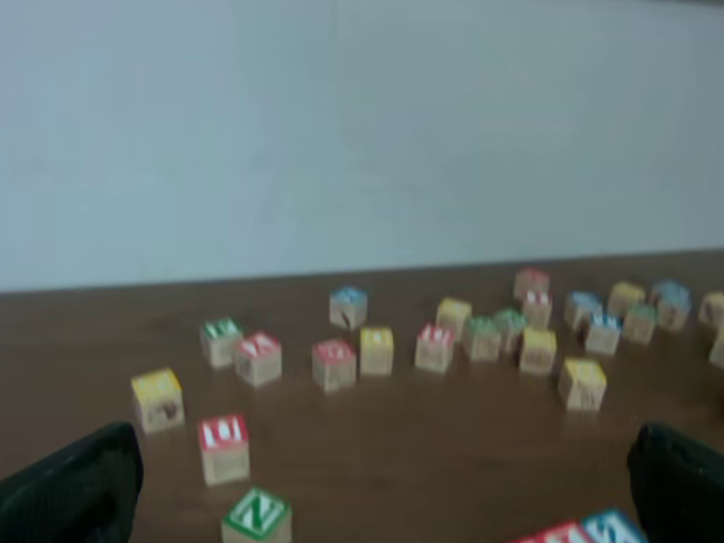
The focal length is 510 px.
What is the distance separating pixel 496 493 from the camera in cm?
34.8

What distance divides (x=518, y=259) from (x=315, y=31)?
415 millimetres

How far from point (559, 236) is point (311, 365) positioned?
0.450m

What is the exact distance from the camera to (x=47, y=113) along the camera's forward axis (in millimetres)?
516

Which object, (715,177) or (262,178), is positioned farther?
(715,177)

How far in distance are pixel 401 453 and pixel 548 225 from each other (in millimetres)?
468

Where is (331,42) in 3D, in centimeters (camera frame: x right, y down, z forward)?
(-3.3, -25.0, 55.4)

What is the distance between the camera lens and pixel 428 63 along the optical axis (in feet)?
1.929

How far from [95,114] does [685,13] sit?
0.728 m

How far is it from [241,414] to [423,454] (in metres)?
0.149

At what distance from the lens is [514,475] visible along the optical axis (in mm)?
364

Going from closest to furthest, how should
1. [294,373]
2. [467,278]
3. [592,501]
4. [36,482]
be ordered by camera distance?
[36,482]
[592,501]
[294,373]
[467,278]

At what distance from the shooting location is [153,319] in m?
0.537

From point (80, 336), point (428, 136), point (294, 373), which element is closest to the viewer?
point (294, 373)

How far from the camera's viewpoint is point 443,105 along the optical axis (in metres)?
0.613

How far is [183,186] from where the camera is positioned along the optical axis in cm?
57.6

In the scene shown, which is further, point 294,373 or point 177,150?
point 177,150

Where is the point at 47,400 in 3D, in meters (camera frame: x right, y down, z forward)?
(-0.254, 0.104, 0.416)

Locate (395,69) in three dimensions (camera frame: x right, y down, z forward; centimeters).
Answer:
(3.9, -23.3, 58.1)

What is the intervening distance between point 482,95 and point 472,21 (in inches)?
3.40

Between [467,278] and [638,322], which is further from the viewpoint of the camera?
[467,278]

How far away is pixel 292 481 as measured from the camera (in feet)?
1.152

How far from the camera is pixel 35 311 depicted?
0.543 m
